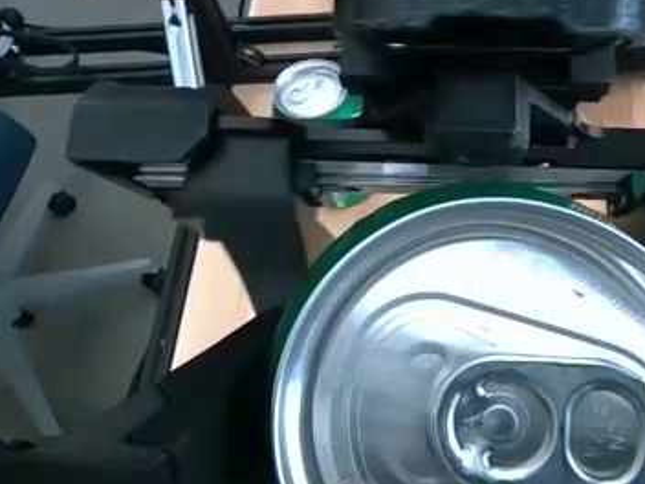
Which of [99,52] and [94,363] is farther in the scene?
[94,363]

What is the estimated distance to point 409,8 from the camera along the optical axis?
9.3cm

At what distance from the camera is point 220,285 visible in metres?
0.53

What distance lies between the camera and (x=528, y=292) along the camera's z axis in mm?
73

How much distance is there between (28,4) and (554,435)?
263.5 centimetres

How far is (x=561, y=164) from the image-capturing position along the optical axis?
0.14 meters

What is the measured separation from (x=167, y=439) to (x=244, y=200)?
80 millimetres

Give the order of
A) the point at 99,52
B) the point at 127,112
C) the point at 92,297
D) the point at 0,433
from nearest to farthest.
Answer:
the point at 127,112 → the point at 99,52 → the point at 0,433 → the point at 92,297

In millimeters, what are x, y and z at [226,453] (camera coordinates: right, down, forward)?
(-11, 26, 77)

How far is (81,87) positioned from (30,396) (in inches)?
38.77

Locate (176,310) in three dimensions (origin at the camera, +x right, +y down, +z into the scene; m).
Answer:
(-0.118, 0.057, 0.530)

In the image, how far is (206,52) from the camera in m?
0.60

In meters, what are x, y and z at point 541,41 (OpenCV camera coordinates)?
(0.038, -0.036, 0.099)

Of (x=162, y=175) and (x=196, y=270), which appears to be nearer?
(x=162, y=175)

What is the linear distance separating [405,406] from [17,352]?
1.62 meters

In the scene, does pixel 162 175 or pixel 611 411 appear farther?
pixel 162 175

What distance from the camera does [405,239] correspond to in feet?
0.25

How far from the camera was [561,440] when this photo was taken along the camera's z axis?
0.222 feet

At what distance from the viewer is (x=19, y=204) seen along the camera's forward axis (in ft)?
5.77

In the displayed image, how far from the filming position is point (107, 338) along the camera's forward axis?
1.53 metres

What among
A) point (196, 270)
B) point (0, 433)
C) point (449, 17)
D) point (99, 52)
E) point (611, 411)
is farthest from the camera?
point (0, 433)

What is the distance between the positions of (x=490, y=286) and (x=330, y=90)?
0.38 metres

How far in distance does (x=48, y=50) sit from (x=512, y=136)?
69.4 centimetres
